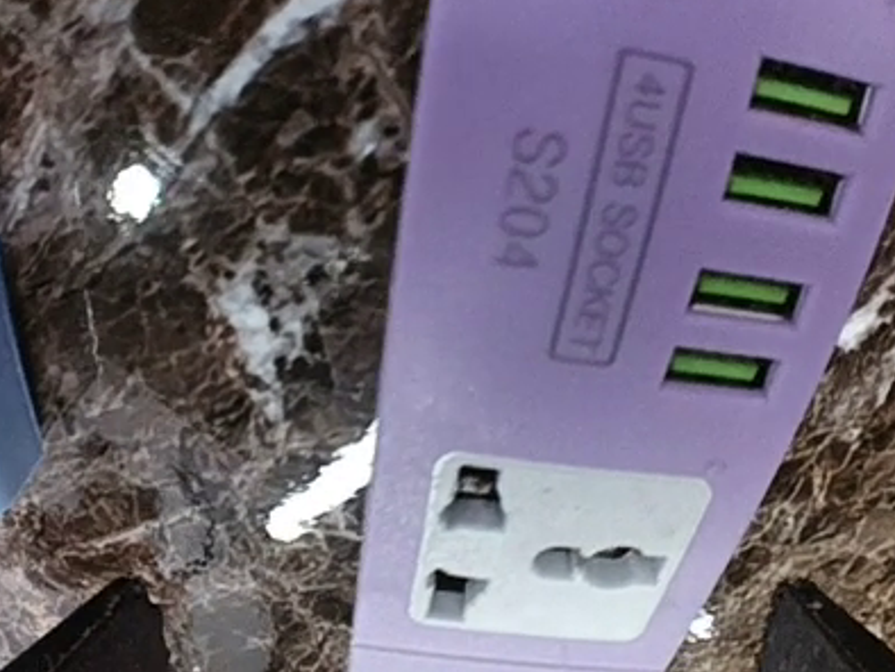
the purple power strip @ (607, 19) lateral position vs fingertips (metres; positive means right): +0.012
